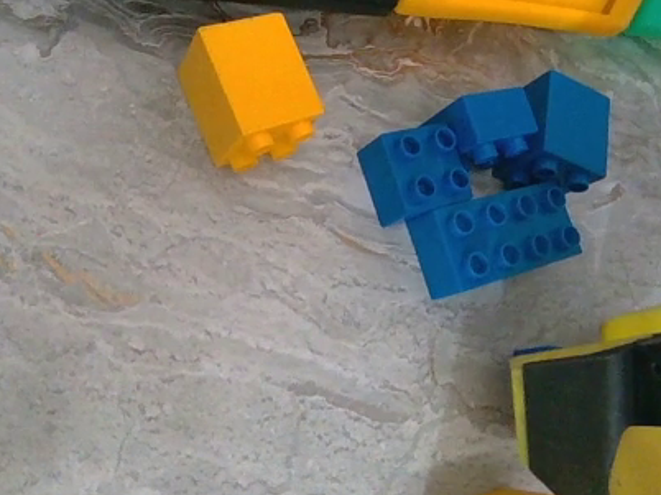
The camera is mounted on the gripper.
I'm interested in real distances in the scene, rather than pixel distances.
Input: Report the point-to-point distance between the spot at (120, 206) and the spot at (188, 99).
Output: about 1.8 inches
Input: Camera distance of the spot at (142, 216)?
Output: about 8.3 inches
Input: For my depth test, please say which of the spot at (18, 367) and the spot at (306, 436) is the farther object.
Output: the spot at (306, 436)
Input: How much distance lies between the spot at (18, 367) and the spot at (142, 216), point to point?
Output: about 2.4 inches
Input: For this image, determine the depth of the spot at (188, 99).
Output: about 8.9 inches
